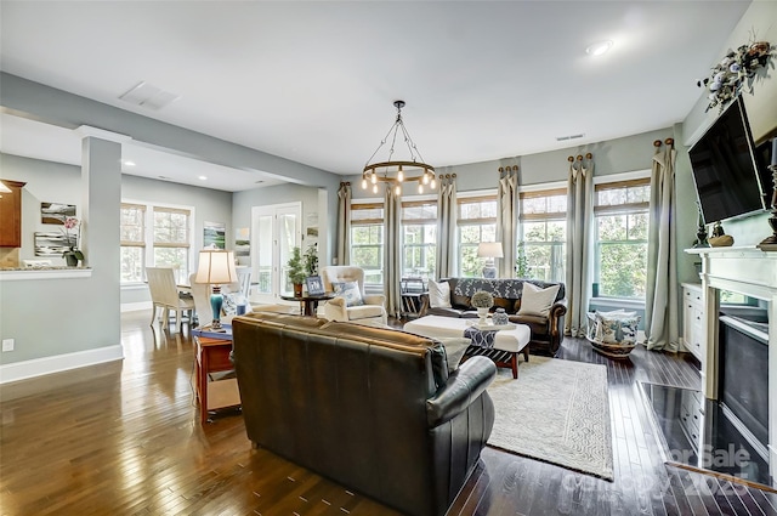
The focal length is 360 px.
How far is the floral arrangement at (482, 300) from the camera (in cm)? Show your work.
Edge pixels: (471, 299), (493, 299)
True span ≈ 25.5 cm
Span in pixels = 493 − 471 = 22 px
Depth = focal length × true span ÷ span in pixels = 360 × 25.5 ÷ 22 = 417.3 cm
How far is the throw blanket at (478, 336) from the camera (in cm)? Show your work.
Edge pixels: (463, 334), (494, 340)
True span ≈ 32.4 cm
Span in pixels = √((494 − 463)² + (340 − 334)²) = 32 px
Depth = focal length × true span ÷ span in pixels = 360 × 32.4 ÷ 32 = 364.5 cm
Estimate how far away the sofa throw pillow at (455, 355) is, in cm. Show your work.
Edge pixels: (451, 337), (451, 372)
True span ≈ 18.9 cm
Span in pixels = 372 − 337 = 35 px
Depth = focal length × true span ÷ span in pixels = 360 × 18.9 ÷ 35 = 194.4 cm
